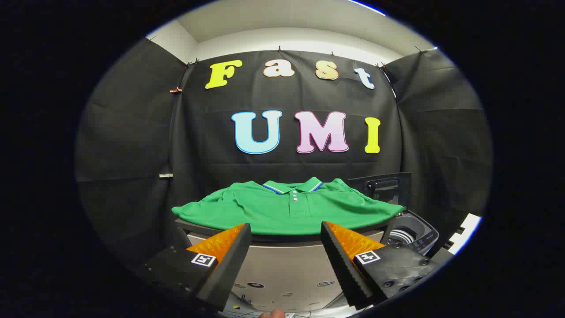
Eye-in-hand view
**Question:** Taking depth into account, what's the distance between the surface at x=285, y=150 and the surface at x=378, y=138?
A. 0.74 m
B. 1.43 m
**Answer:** A

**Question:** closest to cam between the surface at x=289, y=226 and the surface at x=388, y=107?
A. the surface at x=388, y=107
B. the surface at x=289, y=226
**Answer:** B

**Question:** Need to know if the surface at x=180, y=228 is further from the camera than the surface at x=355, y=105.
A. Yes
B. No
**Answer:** B

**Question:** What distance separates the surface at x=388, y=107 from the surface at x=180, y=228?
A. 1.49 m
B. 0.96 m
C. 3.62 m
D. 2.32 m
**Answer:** A

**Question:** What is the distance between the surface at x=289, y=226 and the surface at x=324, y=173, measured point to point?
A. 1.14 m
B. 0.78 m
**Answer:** B

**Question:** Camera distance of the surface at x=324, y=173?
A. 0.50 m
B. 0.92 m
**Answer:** B

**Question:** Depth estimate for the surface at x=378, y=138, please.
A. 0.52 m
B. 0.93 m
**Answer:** B

